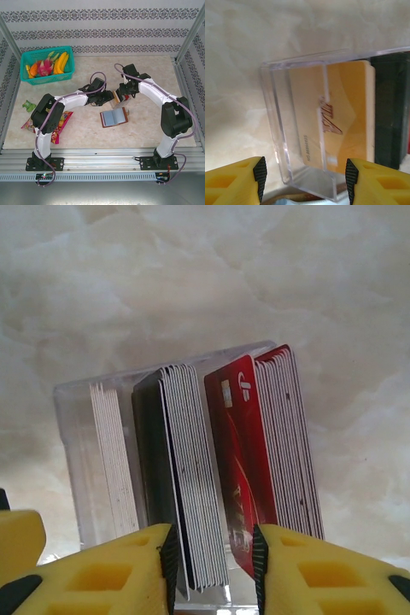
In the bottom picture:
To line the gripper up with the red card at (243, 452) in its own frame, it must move 0.5 cm up.
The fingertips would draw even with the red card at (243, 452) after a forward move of 3.8 cm.
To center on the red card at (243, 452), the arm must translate right.
